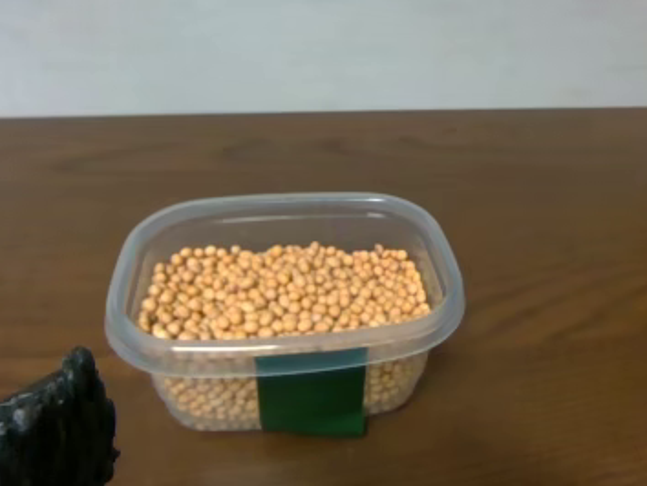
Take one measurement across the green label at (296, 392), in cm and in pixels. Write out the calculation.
True span ~ 4.5 cm
Endpoints: (258, 392), (362, 392)
Apparent span = 362 - 258 = 104 px
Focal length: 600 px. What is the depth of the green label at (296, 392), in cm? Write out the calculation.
Depth = focal length * true span / apparent span = 600 * 4.5 / 104 = 26.0 cm
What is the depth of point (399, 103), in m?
0.623
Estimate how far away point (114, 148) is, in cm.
52.3
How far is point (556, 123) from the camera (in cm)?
62.0
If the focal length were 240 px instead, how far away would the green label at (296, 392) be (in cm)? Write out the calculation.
Depth = focal length * true span / apparent span = 240 * 4.5 / 104 = 10.4 cm
